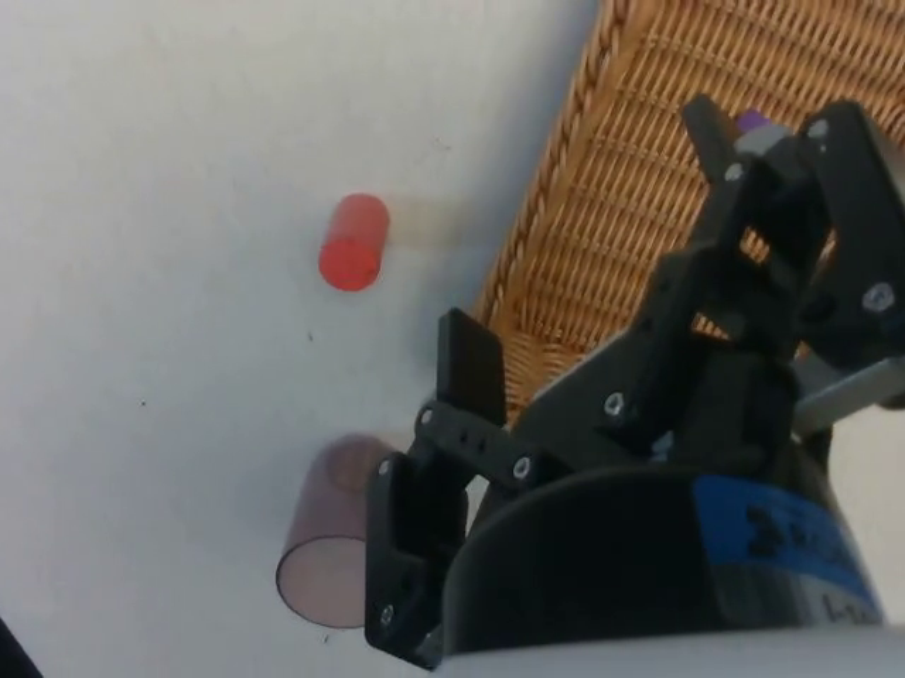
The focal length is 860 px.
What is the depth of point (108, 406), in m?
0.521
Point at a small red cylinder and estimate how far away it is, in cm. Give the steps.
Position in the image: (359, 225)
Edges: (326, 236), (383, 248)
Span in pixels = sqrt((383 - 326)**2 + (248 - 236)**2) = 58 px
Real span ~ 2.7 cm
Distance = focal length * real span / span in pixels = 860 * 2.7 / 58 = 40.0 cm
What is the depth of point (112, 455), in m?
0.540
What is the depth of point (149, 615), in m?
0.614
